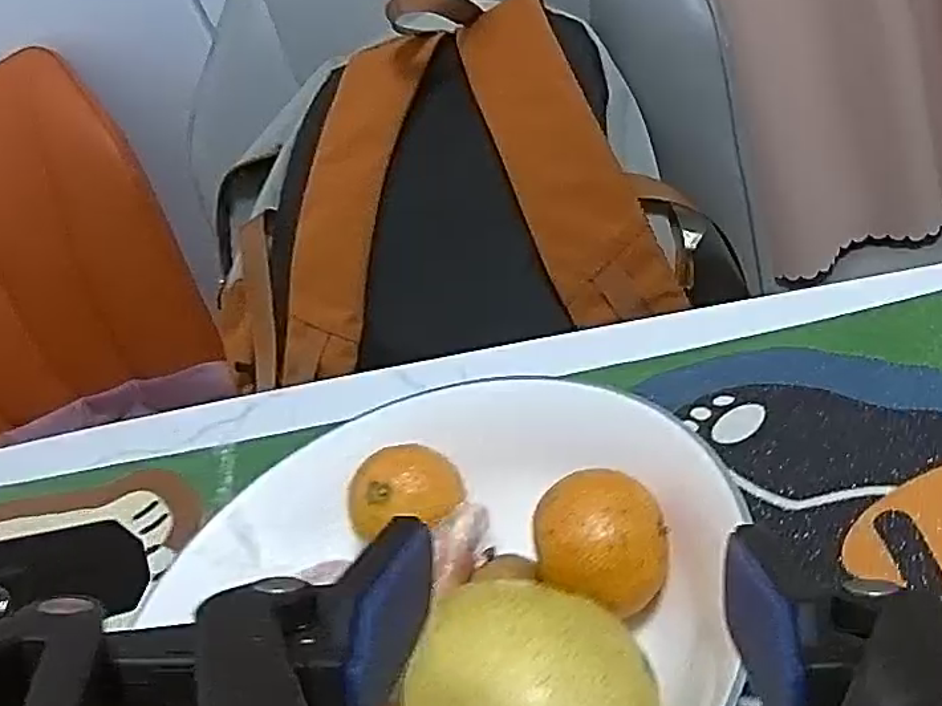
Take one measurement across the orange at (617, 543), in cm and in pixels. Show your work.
Actual span ≈ 4.0 cm
Edge pixels: (536, 503), (668, 569)
Span in pixels = √((668 − 536)² + (569 − 503)²) = 148 px
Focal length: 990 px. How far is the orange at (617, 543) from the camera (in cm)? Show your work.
Distance from the camera = focal length × actual span ÷ span in pixels = 990 × 4.0 ÷ 148 = 26.8 cm
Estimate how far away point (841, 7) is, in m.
1.344
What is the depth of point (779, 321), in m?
0.378
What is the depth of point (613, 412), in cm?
30.6
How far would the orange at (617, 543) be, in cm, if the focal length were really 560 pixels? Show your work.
Distance from the camera = focal length × actual span ÷ span in pixels = 560 × 4.0 ÷ 148 = 15.1 cm
